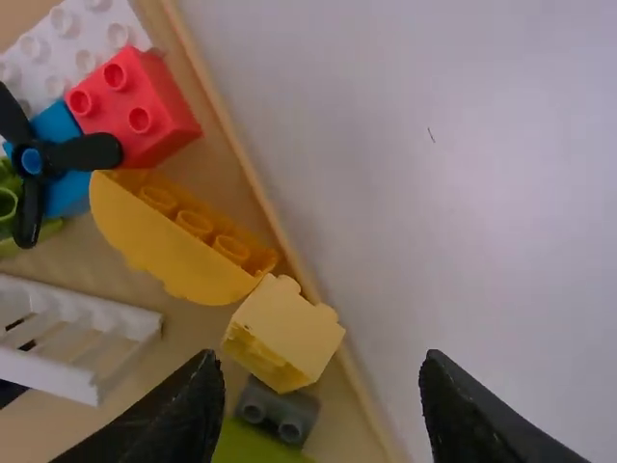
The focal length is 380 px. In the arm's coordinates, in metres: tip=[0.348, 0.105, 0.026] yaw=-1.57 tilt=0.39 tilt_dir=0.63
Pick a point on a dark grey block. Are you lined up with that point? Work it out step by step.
Dark grey block: at (277, 410)
Spot straight below the gripper: (339, 329)
Error right in the picture: about -0.026 m
Error up in the picture: about -0.038 m
Picture right, in the arm's axes = (cos(yaw), sin(yaw)) = (cos(-1.57), sin(-1.57)) = (0.001, -1.000)
Picture up, in the arm's axes = (-sin(yaw), cos(yaw)) = (1.000, 0.001)
Move = error right * picture right + error up * picture up = -0.026 * (0.001, -1.000) + (-0.038) * (1.000, 0.001) = (-0.038, 0.026) m
Goal = tip + move = (0.348, 0.105) + (-0.038, 0.026) = (0.310, 0.131) m
Distance to move = sqrt((-0.038)^2 + 0.026^2) = 0.046 m
Lined up (within 0.02 m)? 0.046 >= 0.02, so no
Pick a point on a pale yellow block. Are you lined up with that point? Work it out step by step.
Pale yellow block: at (287, 333)
Spot straight below the gripper: (339, 329)
Error right in the picture: about -0.015 m
Error up in the picture: about 0.001 m
Picture right, in the arm's axes = (cos(yaw), sin(yaw)) = (cos(-1.57), sin(-1.57)) = (0.001, -1.000)
Picture up, in the arm's axes = (-sin(yaw), cos(yaw)) = (1.000, 0.001)
Move = error right * picture right + error up * picture up = -0.015 * (0.001, -1.000) + 0.001 * (1.000, 0.001) = (0.001, 0.015) m
Goal = tip + move = (0.348, 0.105) + (0.001, 0.015) = (0.349, 0.120) m
Distance to move = sqrt(0.001^2 + 0.015^2) = 0.015 m
Lined up (within 0.02 m)? 0.015 < 0.02, so yes
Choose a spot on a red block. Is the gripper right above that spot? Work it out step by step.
Red block: at (136, 107)
Spot straight below the gripper: (339, 329)
Error right in the picture: about -0.067 m
Error up in the picture: about 0.073 m
Picture right, in the arm's axes = (cos(yaw), sin(yaw)) = (cos(-1.57), sin(-1.57)) = (0.001, -1.000)
Picture up, in the arm's axes = (-sin(yaw), cos(yaw)) = (1.000, 0.001)
Move = error right * picture right + error up * picture up = -0.067 * (0.001, -1.000) + 0.073 * (1.000, 0.001) = (0.073, 0.067) m
Goal = tip + move = (0.348, 0.105) + (0.073, 0.067) = (0.421, 0.172) m
Distance to move = sqrt(0.073^2 + 0.067^2) = 0.099 m
Lined up (within 0.02 m)? 0.099 >= 0.02, so no
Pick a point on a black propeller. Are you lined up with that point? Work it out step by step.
Black propeller: at (72, 155)
Spot straight below the gripper: (339, 329)
Error right in the picture: about -0.091 m
Error up in the picture: about 0.058 m
Picture right, in the arm's axes = (cos(yaw), sin(yaw)) = (cos(-1.57), sin(-1.57)) = (0.001, -1.000)
Picture up, in the arm's axes = (-sin(yaw), cos(yaw)) = (1.000, 0.001)
Move = error right * picture right + error up * picture up = -0.091 * (0.001, -1.000) + 0.058 * (1.000, 0.001) = (0.058, 0.091) m
Goal = tip + move = (0.348, 0.105) + (0.058, 0.091) = (0.406, 0.196) m
Distance to move = sqrt(0.058^2 + 0.091^2) = 0.108 m
Lined up (within 0.02 m)? 0.108 >= 0.02, so no
